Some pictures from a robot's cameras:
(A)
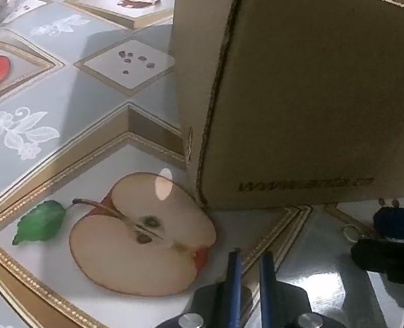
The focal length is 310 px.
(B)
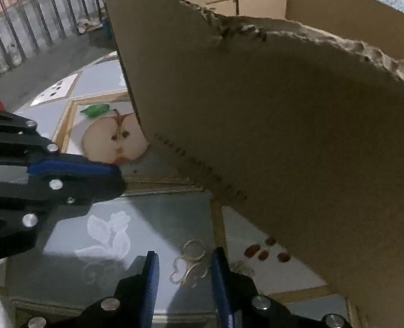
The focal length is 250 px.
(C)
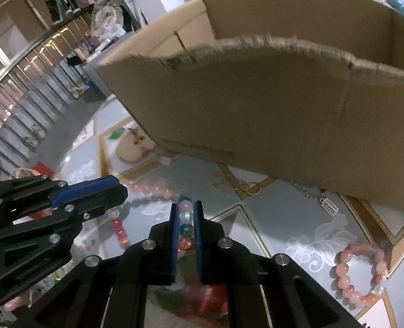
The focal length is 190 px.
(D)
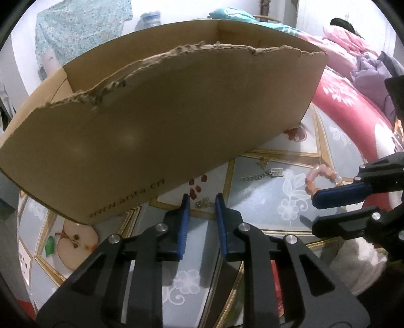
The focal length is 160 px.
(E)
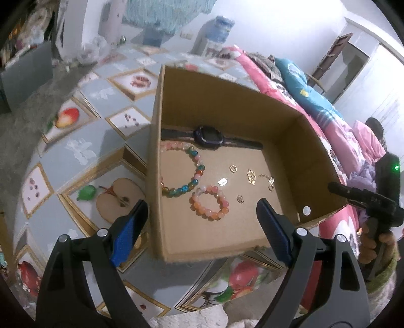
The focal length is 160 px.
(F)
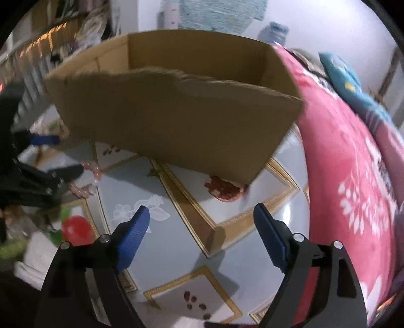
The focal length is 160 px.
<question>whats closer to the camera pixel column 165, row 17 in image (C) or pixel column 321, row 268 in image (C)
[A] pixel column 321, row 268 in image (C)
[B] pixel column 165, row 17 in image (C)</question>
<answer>A</answer>
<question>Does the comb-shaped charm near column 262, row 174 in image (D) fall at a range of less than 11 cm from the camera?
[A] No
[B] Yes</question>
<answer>A</answer>
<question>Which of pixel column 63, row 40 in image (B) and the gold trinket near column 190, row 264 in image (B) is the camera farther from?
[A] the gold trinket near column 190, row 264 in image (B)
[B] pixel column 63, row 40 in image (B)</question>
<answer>B</answer>
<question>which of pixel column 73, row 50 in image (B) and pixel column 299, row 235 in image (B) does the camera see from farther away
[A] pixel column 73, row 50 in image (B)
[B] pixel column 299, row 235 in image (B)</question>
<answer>A</answer>
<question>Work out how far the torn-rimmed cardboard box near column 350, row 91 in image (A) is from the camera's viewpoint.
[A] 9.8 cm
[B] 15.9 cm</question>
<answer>A</answer>
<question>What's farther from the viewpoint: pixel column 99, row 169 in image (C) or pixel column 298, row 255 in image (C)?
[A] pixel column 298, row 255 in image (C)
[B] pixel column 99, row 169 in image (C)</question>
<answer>B</answer>
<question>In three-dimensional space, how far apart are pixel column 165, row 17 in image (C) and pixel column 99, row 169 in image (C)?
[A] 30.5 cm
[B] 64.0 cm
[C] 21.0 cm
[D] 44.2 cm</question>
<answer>C</answer>
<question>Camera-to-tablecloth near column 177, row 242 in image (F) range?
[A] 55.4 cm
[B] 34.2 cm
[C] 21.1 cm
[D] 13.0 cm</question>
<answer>D</answer>
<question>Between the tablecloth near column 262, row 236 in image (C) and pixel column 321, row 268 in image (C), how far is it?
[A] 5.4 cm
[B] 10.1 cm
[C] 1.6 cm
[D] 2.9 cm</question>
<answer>A</answer>
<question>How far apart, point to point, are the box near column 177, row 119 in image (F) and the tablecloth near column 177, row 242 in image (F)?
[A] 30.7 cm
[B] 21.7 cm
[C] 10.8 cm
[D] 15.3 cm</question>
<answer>C</answer>
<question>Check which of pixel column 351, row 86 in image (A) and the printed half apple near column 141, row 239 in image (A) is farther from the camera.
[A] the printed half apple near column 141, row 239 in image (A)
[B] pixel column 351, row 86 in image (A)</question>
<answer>A</answer>
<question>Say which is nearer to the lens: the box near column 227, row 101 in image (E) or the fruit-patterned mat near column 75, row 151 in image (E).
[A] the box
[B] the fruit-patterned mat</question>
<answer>B</answer>
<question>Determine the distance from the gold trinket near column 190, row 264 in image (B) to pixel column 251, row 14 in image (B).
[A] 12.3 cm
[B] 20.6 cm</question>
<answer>B</answer>
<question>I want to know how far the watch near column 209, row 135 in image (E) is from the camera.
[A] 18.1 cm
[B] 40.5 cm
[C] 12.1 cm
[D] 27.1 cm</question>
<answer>D</answer>
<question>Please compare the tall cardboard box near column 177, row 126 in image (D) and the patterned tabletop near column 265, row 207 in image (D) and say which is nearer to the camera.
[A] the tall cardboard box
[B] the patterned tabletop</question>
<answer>A</answer>
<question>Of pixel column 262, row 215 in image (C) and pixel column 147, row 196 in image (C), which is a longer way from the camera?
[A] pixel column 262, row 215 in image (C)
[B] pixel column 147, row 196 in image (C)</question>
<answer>B</answer>
